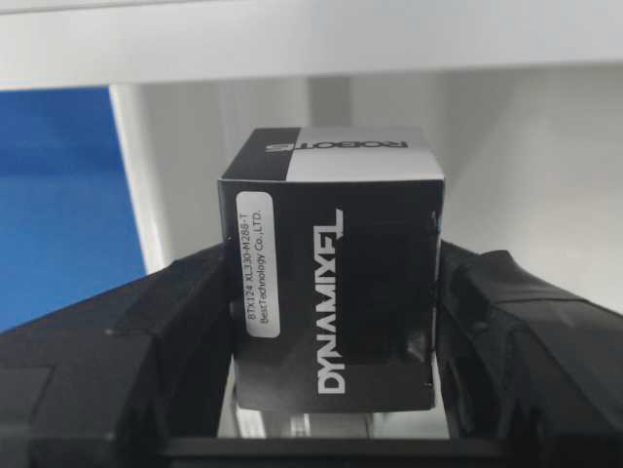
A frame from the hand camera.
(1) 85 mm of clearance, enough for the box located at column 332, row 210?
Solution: Yes.
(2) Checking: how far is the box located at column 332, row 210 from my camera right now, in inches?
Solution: 5.1 in.
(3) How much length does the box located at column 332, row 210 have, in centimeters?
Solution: 7.0 cm.
